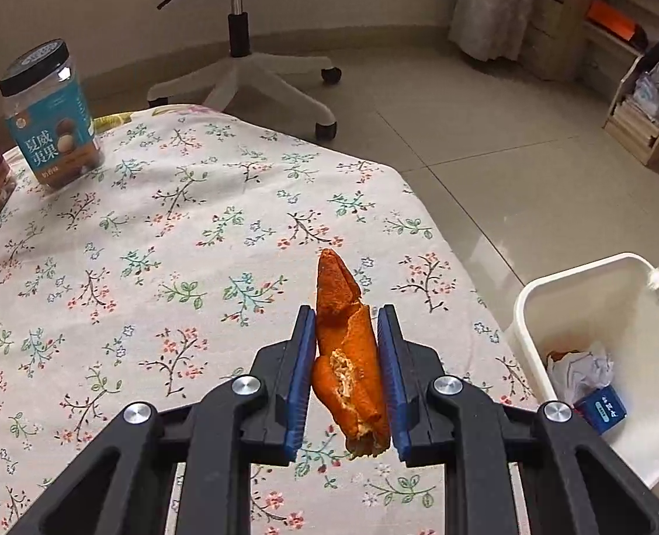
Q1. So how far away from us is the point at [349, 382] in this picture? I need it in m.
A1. 0.092 m

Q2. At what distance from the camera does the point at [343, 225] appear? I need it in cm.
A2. 31.6 cm

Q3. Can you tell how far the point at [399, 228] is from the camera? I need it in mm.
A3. 315 mm

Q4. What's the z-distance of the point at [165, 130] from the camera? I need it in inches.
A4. 15.5 in

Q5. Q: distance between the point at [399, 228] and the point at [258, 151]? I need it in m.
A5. 0.212 m

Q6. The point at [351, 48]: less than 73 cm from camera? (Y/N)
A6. N

